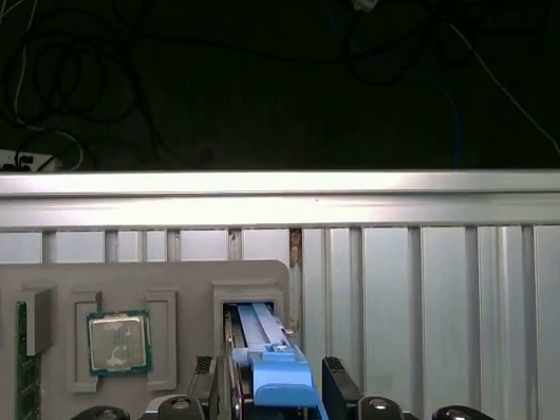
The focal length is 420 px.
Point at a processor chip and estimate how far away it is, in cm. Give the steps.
Pixel: (118, 343)
Edges: (88, 345), (149, 341)
Apparent span = sqrt((149 - 88)^2 + (345 - 341)^2) = 61 px
Real span: about 3.6 cm
Depth = focal length * real span / apparent span = 420 * 3.6 / 61 = 24.8 cm
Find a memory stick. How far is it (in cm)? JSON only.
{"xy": [30, 377], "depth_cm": 24.1}
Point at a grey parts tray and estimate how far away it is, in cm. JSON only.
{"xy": [186, 281], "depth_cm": 26.1}
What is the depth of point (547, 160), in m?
1.15
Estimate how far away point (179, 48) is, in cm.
111.0
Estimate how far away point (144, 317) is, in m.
0.25
